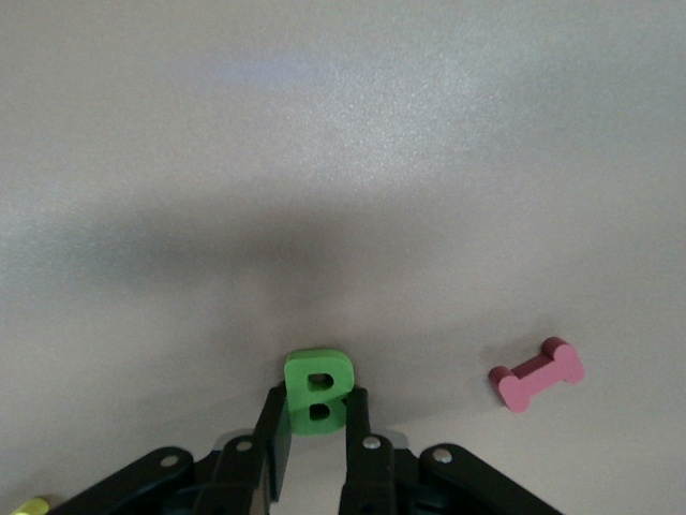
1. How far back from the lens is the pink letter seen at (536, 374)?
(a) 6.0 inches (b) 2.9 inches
(a) 6.0 inches
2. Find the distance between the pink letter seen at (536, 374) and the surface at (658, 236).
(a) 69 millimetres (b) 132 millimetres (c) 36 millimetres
(a) 69 millimetres
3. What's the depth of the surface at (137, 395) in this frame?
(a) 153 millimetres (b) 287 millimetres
(a) 153 millimetres
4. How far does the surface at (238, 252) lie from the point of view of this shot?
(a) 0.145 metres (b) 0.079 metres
(a) 0.145 metres
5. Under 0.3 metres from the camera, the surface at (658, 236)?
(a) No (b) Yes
(b) Yes
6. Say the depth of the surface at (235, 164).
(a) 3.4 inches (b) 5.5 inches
(b) 5.5 inches
